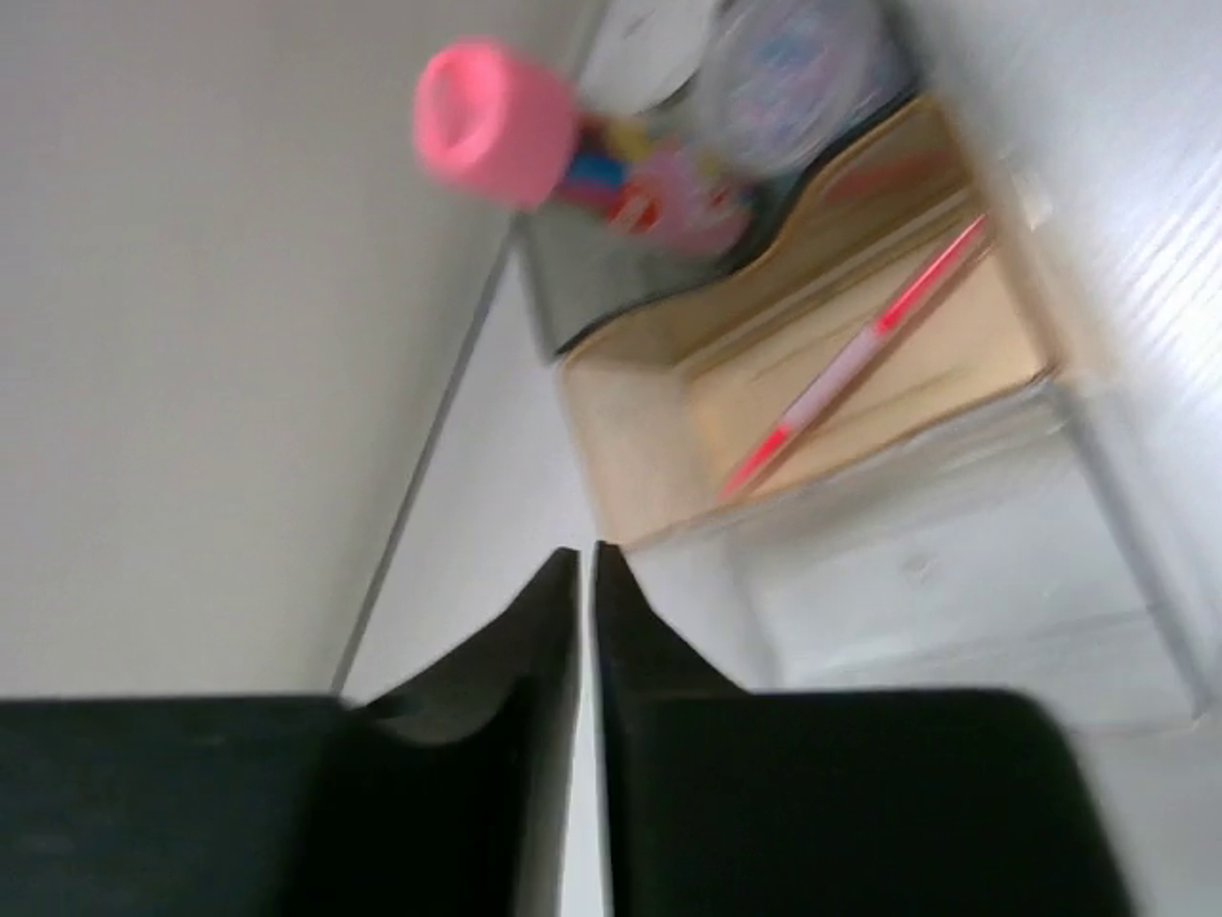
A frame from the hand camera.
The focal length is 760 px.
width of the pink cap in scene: 1.9 inches.
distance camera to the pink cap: 8.4 inches.
